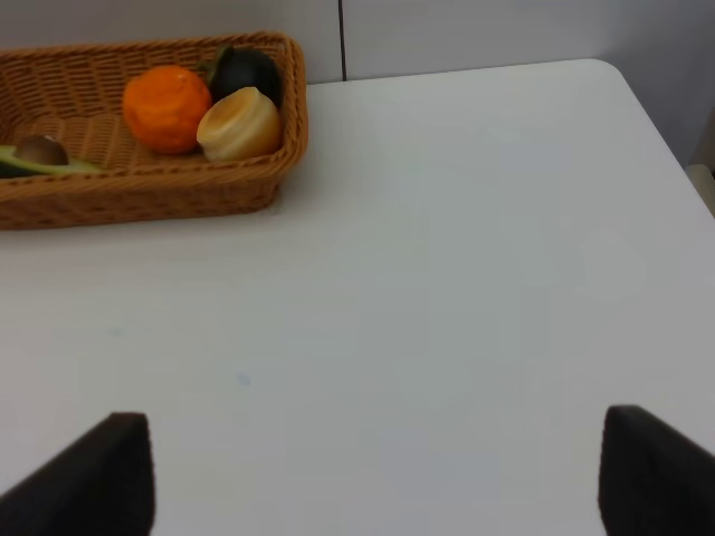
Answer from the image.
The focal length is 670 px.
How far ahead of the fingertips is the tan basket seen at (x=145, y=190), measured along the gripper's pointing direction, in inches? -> 14.5 inches.
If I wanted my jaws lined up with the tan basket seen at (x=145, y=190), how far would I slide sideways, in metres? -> Left 0.153 metres.
